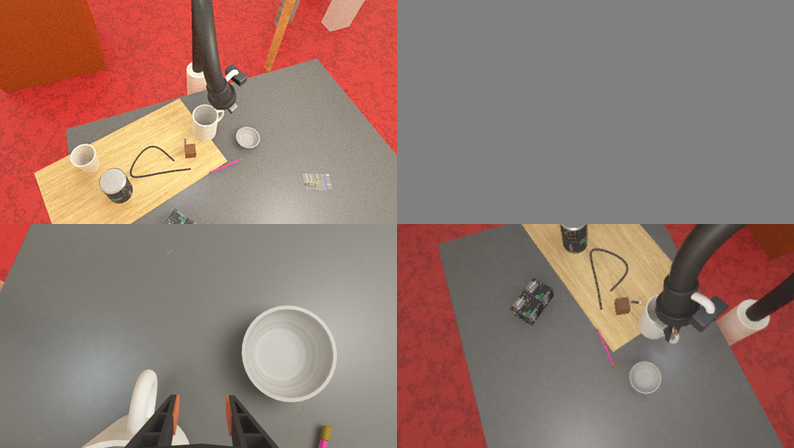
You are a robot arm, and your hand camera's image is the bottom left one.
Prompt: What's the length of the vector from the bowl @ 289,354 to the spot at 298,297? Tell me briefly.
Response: About 0.056 m.

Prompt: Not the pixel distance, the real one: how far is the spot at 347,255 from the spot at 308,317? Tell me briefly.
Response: Straight line: 0.089 m.

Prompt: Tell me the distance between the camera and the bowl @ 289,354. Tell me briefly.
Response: Somewhere near 0.265 m.

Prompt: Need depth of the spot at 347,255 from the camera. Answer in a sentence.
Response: I'd say 0.285 m.

